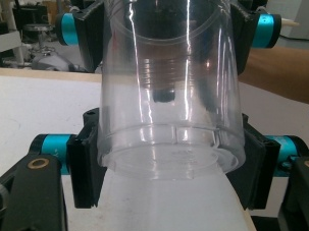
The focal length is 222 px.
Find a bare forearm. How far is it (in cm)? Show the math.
Location: (299, 76)
Edge pixels: (297, 100), (304, 50)
Span in the image = sqrt((304 - 297)**2 + (100 - 50)**2) = 50 px
Actual span ~ 6.4 cm
Depth = focal length * actual span / span in the image = 222 * 6.4 / 50 = 28.4 cm
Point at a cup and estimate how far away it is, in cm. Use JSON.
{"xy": [171, 102], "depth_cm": 7.5}
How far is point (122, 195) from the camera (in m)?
0.24
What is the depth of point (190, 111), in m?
0.07
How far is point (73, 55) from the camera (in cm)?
290.8
